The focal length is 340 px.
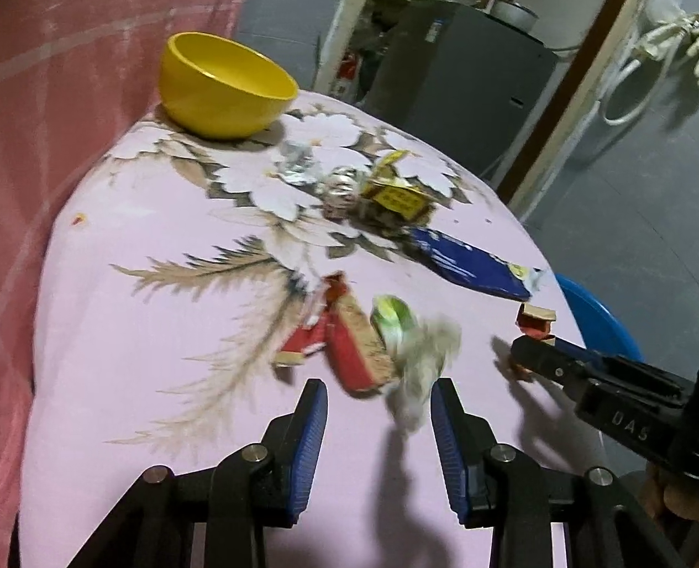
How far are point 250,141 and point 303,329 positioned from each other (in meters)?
0.215

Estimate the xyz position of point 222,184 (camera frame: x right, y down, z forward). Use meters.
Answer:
(-0.091, -0.071, 0.223)

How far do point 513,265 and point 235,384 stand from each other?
26.5 centimetres

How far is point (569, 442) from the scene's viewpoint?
176mm

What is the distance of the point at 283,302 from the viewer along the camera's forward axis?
0.577 ft

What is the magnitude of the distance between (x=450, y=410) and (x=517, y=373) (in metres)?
0.144

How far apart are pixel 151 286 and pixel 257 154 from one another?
17.2 centimetres

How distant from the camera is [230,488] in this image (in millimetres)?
66

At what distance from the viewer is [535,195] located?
955 millimetres

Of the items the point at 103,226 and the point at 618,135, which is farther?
the point at 618,135

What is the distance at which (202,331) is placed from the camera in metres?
0.148

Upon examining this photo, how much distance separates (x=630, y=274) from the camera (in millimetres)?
686

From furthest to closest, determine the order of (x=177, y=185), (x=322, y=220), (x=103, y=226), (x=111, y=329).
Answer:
(x=322, y=220)
(x=177, y=185)
(x=103, y=226)
(x=111, y=329)

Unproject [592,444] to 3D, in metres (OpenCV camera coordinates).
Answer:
(0.177, 0.117, 0.182)

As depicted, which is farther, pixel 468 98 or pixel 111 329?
pixel 468 98

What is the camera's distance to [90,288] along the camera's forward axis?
0.439 feet

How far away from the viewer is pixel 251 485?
71mm

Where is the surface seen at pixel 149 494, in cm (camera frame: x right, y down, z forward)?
(-5.3, 5.2, 6.3)

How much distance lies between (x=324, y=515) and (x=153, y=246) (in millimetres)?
155

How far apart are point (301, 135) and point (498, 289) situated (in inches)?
9.63

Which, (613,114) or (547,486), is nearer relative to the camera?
(547,486)

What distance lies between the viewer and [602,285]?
2.566 ft

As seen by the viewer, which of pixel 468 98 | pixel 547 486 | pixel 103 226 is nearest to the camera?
pixel 547 486
